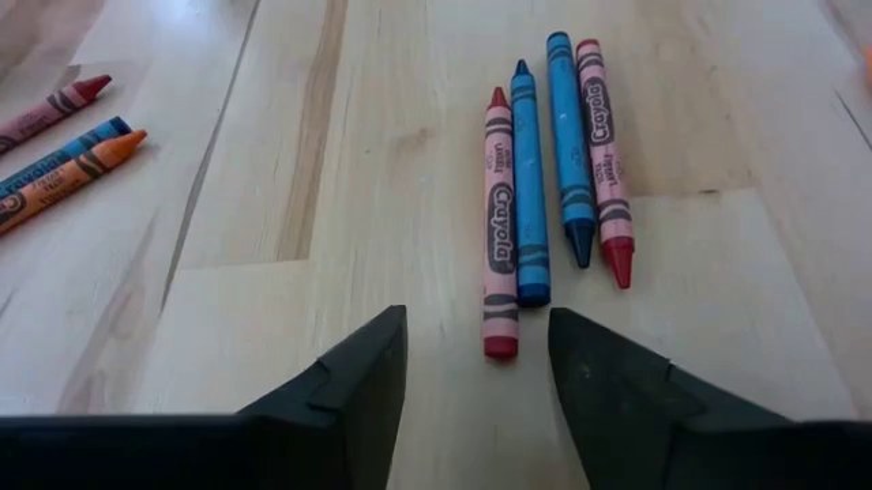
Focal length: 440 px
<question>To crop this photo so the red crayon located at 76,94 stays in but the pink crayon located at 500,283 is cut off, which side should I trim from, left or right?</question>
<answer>Right</answer>
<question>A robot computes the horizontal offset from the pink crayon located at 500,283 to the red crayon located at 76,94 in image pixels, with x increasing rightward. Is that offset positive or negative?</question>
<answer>Negative</answer>
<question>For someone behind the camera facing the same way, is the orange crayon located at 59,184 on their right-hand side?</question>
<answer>No</answer>
